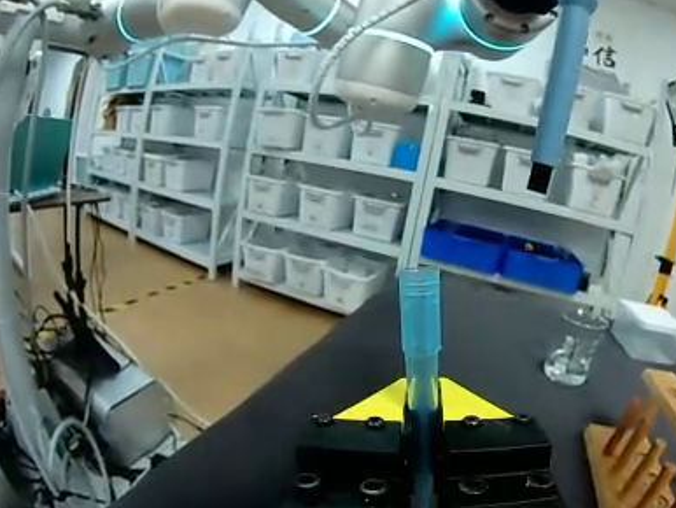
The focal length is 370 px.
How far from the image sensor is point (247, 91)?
2478mm

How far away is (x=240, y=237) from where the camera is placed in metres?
2.479

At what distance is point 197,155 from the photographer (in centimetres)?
312.0

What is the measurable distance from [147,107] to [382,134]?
7.574ft

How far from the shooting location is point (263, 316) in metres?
2.198

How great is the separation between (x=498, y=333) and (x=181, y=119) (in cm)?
309.1

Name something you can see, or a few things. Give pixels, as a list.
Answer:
- beaker [577,344]

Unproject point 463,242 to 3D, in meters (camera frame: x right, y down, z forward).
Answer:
(0.622, -0.058, 1.773)

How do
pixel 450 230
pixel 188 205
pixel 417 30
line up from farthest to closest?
pixel 188 205 → pixel 450 230 → pixel 417 30

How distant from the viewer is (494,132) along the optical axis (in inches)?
80.45

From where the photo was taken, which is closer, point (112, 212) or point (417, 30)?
point (417, 30)

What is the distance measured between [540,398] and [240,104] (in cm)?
262.5

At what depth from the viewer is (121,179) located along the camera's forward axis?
3.222 metres

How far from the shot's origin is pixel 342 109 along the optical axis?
8.118 ft

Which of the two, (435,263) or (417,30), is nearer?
(417,30)

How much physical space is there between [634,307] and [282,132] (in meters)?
2.055

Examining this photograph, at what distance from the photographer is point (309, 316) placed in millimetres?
2297

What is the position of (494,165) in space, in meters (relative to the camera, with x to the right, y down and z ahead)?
(0.821, -0.479, 1.806)
